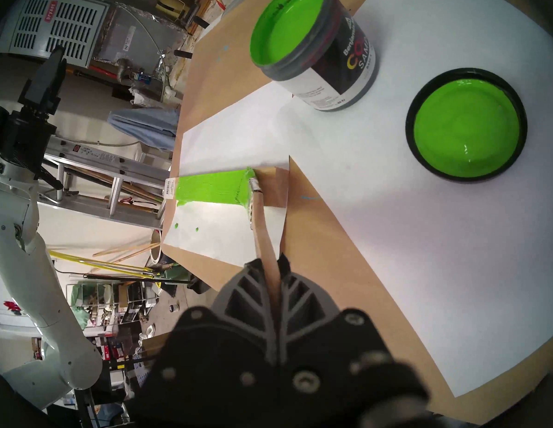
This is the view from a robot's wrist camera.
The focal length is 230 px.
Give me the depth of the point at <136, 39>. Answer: Estimated at 106.4 centimeters.
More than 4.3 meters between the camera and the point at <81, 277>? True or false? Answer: False
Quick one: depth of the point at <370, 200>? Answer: Around 16.2 centimeters.
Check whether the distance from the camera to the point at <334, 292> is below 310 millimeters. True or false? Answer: True
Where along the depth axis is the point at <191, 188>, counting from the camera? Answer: About 32.7 centimeters.
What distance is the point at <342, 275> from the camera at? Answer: Its depth is about 17.3 centimeters.
